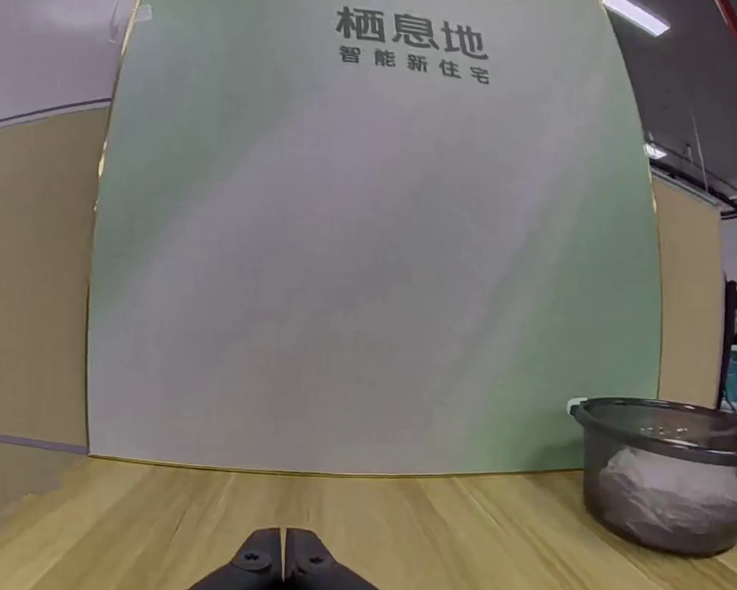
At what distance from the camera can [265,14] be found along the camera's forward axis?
0.681m

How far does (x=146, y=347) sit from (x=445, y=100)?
0.692 metres

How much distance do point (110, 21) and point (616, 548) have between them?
1.263 meters

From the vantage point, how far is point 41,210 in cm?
57.3

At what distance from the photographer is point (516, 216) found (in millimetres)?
723

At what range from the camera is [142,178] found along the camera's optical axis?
60.8 centimetres

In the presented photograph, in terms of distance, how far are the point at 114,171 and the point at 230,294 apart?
313mm

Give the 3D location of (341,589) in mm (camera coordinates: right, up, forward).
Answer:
(-3, -60, 70)

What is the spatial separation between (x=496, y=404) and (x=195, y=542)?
530 mm

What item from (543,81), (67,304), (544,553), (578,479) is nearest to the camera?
(544,553)

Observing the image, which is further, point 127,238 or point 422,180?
point 422,180

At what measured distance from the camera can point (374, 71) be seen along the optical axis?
0.705 m

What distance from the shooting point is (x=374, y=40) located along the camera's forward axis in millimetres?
715

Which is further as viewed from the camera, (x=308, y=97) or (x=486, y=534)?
(x=308, y=97)

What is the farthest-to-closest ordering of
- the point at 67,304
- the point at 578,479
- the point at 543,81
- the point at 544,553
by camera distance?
the point at 543,81, the point at 578,479, the point at 67,304, the point at 544,553

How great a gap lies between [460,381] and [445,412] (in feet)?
0.189

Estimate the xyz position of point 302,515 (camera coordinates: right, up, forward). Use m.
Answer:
(-0.078, -0.287, 0.475)

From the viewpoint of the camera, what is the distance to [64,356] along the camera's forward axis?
55.9 cm

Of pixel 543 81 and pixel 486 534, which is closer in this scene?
pixel 486 534

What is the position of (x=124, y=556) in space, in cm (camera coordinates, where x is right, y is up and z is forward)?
(-24.3, -26.8, 30.5)

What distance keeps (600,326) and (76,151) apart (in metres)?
1.041

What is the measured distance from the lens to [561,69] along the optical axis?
0.790 m

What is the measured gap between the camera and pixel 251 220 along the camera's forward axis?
2.086 feet
